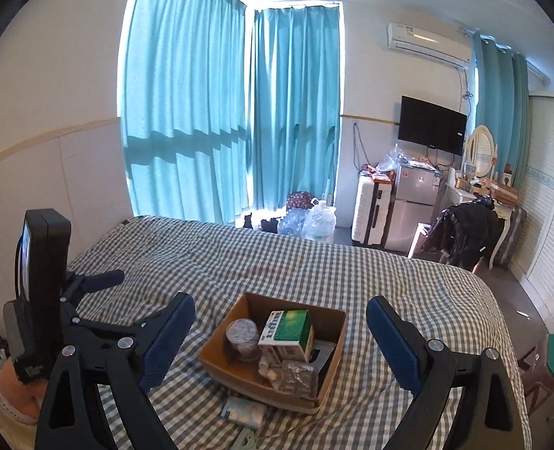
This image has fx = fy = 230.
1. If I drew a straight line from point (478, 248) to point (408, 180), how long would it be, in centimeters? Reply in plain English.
The 3D distance between point (478, 248) and point (408, 180) comes to 92.6 centimeters.
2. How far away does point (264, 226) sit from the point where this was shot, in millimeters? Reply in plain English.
The camera is separated from point (264, 226) by 2313 millimeters.
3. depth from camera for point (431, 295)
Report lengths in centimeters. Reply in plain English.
Point (431, 295) has a depth from the camera of 53.6 centimeters.
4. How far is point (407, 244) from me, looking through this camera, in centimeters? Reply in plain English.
Point (407, 244) sits 191.5 centimeters from the camera.
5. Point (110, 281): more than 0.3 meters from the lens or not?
No.
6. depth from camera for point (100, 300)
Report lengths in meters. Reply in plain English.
Point (100, 300) has a depth from the camera of 0.531 meters.
